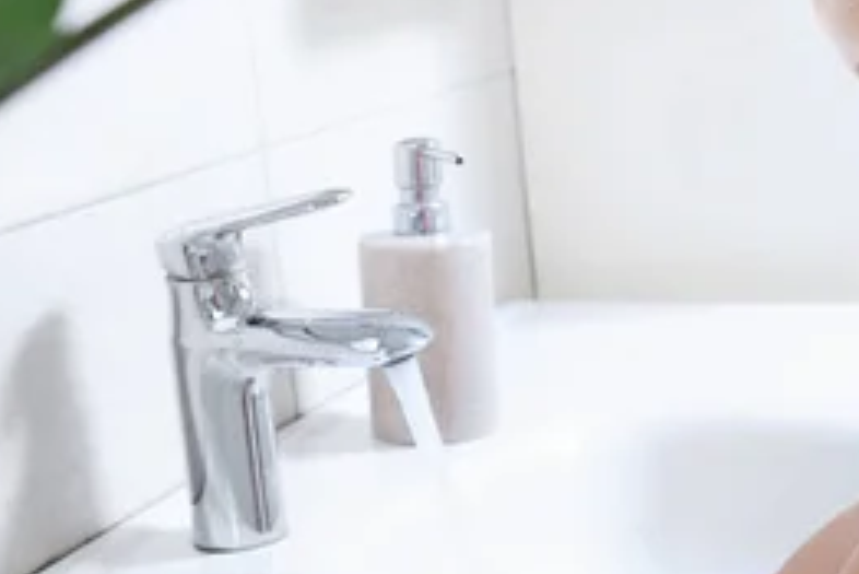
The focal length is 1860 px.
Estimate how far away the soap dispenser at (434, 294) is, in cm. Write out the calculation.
Edges: (424, 137), (445, 441)
Real size ≈ 16.7 cm
Apparent size = √((445 − 424)² + (441 − 137)²) = 305 px
Depth = focal length × real size ÷ apparent size = 1860 × 16.7 ÷ 305 = 101.8 cm
